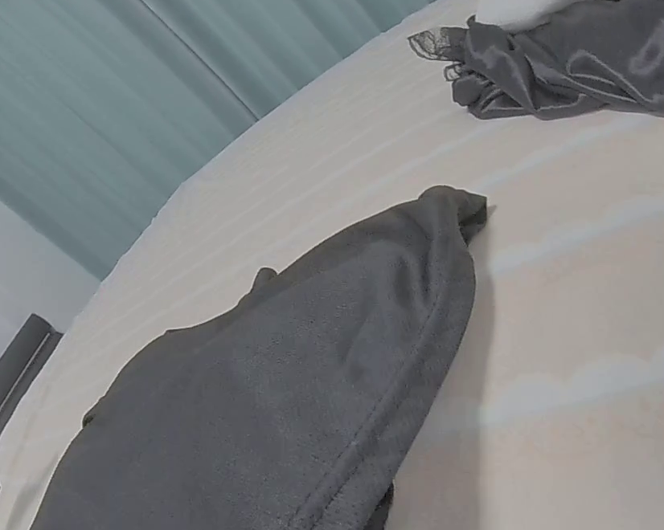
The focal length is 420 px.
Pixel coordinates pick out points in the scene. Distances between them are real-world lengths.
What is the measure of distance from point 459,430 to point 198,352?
174mm

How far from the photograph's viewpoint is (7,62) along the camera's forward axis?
1.66 meters

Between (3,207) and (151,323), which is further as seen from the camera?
(3,207)

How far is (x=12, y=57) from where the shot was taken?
1.64 meters

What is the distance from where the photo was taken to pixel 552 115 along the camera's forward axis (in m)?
0.26

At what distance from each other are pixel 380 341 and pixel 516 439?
63mm

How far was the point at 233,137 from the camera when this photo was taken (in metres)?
1.83

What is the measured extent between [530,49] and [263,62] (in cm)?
152.9

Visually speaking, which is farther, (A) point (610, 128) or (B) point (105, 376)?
(B) point (105, 376)

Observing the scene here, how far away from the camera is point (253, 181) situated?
694 millimetres

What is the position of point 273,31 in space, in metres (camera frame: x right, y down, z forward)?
(-0.196, -0.881, 1.527)

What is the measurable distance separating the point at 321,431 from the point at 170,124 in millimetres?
1951

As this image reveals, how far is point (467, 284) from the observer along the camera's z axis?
6.76 inches

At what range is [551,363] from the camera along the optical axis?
0.14 metres

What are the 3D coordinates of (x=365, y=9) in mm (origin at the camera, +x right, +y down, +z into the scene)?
(128, -904, 1431)

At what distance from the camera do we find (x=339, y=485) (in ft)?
0.40

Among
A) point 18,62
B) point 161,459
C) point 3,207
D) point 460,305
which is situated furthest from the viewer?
point 3,207

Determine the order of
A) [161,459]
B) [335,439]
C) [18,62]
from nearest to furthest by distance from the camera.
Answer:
[335,439], [161,459], [18,62]

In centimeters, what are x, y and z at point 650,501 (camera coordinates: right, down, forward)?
(8.7, 5.5, 8.4)

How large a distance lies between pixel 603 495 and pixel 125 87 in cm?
208.4

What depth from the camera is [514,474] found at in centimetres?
11.4

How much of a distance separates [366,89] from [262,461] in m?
0.64

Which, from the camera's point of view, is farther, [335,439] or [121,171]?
[121,171]
